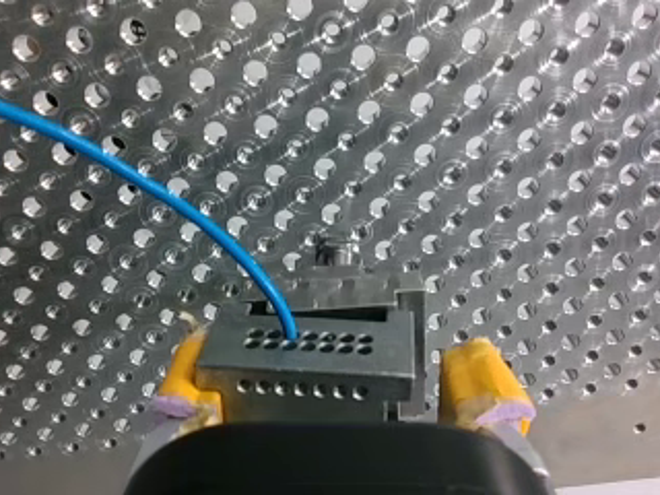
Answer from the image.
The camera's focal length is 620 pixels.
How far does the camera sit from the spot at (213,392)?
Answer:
~5.0in
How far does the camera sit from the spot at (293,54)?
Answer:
~8.8in
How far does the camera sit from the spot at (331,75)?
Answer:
~8.9in
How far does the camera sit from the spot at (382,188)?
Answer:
~9.7in
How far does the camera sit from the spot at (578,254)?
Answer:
~10.2in
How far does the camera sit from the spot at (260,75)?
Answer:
~9.0in
